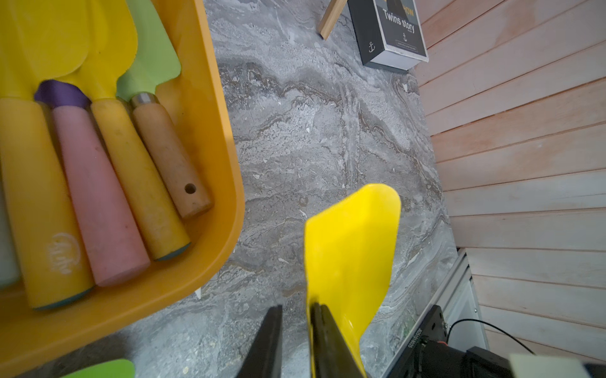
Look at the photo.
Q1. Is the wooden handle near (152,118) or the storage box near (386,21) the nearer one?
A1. The wooden handle

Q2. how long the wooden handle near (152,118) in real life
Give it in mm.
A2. ~80 mm

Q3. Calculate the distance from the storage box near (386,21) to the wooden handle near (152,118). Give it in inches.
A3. ~14.5 in

